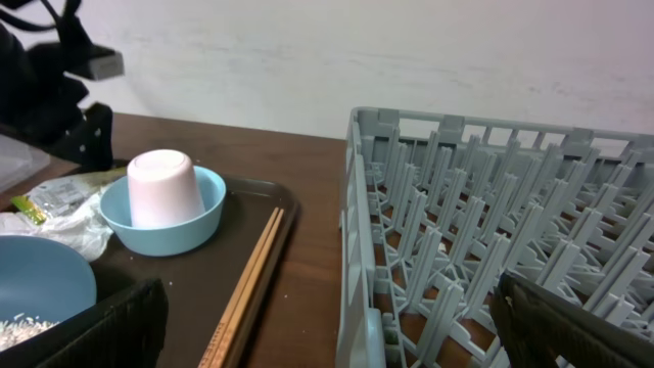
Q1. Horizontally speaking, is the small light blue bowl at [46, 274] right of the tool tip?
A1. Nope.

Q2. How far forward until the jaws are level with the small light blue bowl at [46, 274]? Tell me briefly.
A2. Estimated 13.6 cm.

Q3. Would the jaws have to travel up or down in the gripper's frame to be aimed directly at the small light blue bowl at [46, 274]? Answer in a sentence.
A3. It's down in the gripper's frame.

